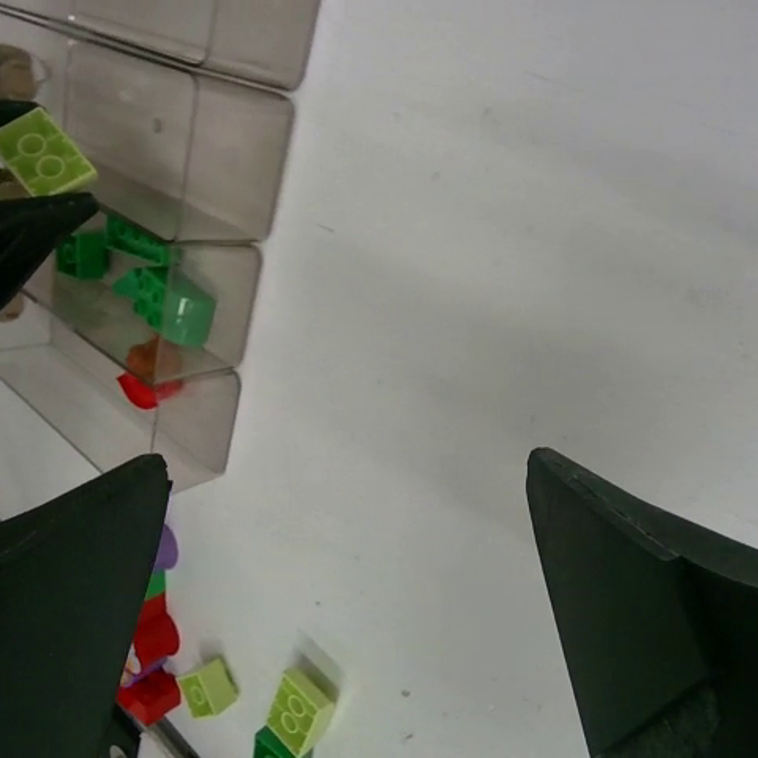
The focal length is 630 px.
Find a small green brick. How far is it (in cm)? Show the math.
Location: (209, 687)
Opposite edges: (187, 700), (231, 680)
Size in the image = sqrt((231 - 187)^2 + (700 - 680)^2) = 48 px
True size: about 3.4 cm
Depth = focal length * true size / size in the image = 630 * 3.4 / 48 = 44.6 cm
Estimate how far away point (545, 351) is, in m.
0.258
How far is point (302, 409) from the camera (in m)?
0.349
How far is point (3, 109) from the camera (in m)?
0.296
